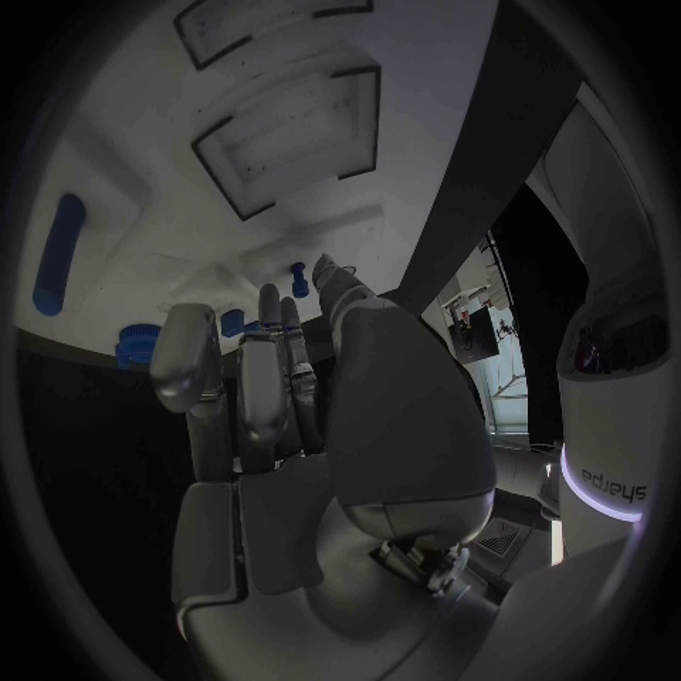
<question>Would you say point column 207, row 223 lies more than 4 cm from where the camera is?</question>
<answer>Yes.</answer>
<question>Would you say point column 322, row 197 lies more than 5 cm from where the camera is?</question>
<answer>Yes.</answer>
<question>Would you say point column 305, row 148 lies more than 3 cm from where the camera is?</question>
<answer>Yes.</answer>
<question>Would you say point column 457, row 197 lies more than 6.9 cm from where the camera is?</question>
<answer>Yes.</answer>
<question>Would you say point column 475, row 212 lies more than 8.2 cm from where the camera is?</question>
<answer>Yes.</answer>
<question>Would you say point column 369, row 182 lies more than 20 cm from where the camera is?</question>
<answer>No.</answer>
